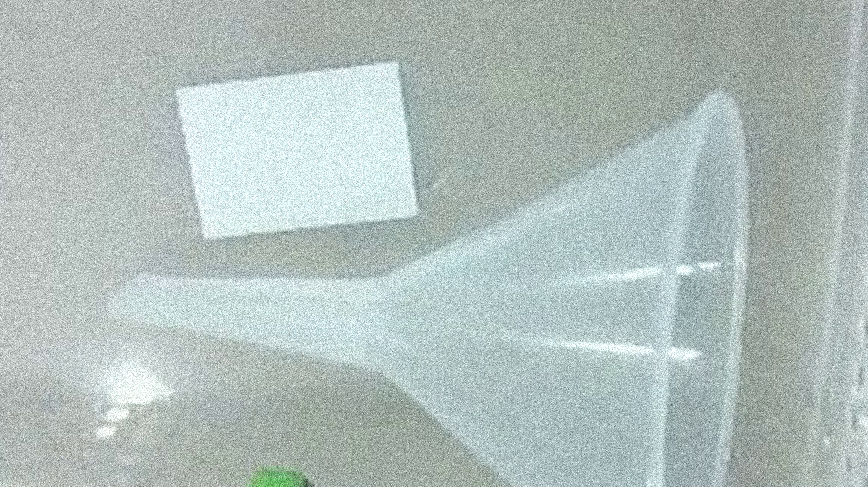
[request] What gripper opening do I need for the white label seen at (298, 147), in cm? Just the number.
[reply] 3.5
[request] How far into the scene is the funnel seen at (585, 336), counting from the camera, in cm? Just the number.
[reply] 24.0
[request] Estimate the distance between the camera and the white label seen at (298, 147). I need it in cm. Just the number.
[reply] 23.8
